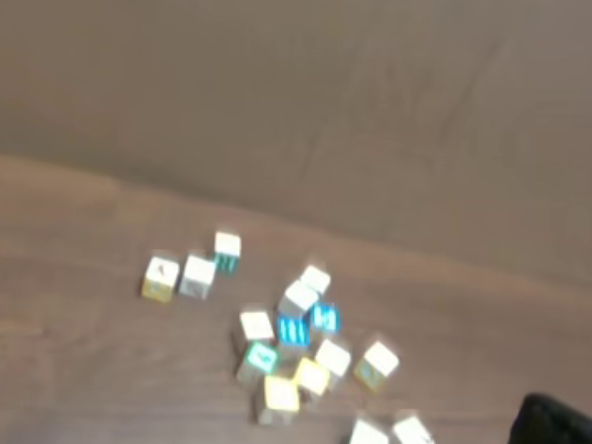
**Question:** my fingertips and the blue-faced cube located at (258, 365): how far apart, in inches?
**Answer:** 16.7 inches

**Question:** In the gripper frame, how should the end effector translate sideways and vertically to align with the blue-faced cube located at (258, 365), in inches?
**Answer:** 1.4 inches right, 10.4 inches down

